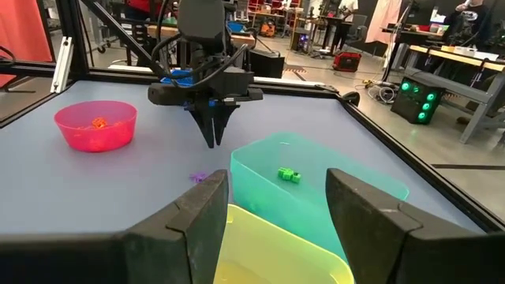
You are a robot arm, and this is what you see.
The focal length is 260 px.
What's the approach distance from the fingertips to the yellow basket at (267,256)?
8.5 cm
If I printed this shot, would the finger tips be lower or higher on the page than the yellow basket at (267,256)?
higher
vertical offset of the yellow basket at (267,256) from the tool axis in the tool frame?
down 12.4 cm
